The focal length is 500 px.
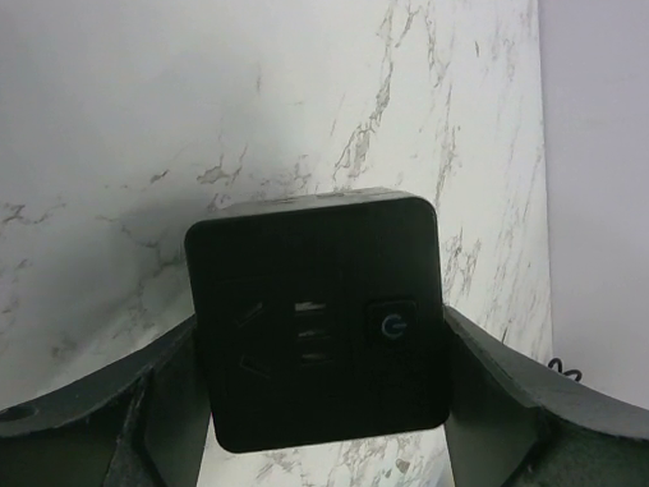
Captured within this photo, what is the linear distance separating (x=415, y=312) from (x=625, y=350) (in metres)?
0.741

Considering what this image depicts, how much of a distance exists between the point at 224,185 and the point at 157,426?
9.4 centimetres

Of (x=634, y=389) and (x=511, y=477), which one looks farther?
(x=634, y=389)

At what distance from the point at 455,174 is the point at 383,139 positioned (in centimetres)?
10.8

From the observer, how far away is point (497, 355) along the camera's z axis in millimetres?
103

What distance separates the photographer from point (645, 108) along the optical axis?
49.0 centimetres

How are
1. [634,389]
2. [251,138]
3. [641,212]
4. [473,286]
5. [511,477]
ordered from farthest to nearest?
[634,389]
[641,212]
[473,286]
[251,138]
[511,477]

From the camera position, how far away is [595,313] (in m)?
0.703

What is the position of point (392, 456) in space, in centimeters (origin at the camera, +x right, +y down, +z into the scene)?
(4.4, 13.7, 31.7)

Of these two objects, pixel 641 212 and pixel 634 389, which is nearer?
pixel 641 212

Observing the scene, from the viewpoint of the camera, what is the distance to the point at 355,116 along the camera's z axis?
23.7cm

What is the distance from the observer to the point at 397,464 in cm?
32.4

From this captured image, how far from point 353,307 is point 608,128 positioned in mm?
511

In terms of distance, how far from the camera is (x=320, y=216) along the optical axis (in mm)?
122

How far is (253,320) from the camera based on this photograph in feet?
0.409

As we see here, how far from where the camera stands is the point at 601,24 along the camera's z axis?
1.520 ft

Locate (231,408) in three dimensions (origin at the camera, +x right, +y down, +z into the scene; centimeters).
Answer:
(-2.4, 4.2, 12.8)

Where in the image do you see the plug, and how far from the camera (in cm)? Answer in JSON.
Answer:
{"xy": [313, 321], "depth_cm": 12.5}
